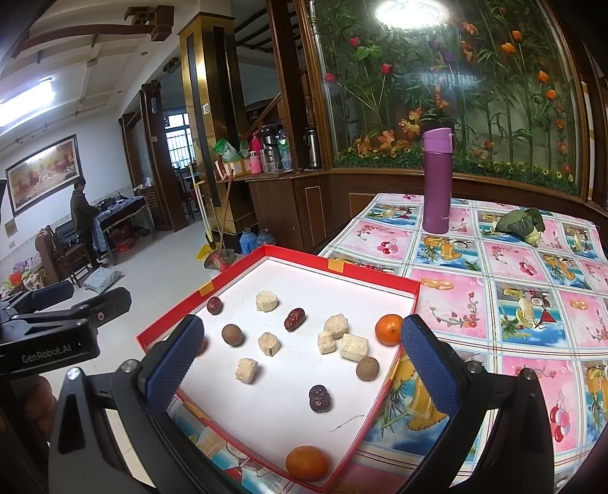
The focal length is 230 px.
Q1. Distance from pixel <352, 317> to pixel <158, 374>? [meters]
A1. ~0.226 m

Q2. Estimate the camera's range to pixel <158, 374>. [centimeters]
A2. ~6.2 cm

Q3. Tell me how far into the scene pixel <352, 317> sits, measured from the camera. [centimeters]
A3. ~25.7 cm

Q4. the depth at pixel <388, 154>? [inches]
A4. ~47.9 in

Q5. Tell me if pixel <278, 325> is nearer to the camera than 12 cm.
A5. no

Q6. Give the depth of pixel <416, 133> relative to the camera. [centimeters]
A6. ~105.6 cm

